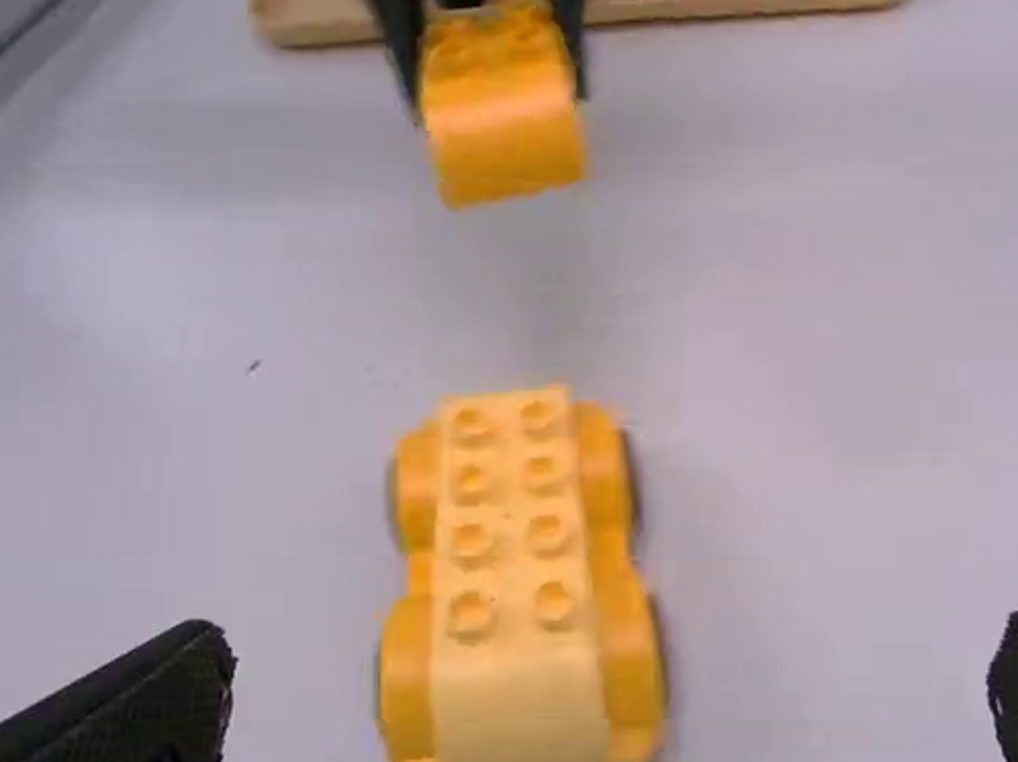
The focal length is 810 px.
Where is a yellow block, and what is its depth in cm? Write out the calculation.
Location: (497, 94)
Edges: (423, 117), (573, 87)
Size in the image = sqrt((573 - 423)**2 + (117 - 87)**2) = 153 px
Actual size ~ 3.2 cm
Distance = focal length * actual size / size in the image = 810 * 3.2 / 153 = 16.9 cm
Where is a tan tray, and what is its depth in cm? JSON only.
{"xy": [307, 3], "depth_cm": 47.2}
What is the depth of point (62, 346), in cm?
27.2
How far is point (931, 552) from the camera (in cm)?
20.9
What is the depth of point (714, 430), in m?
0.24
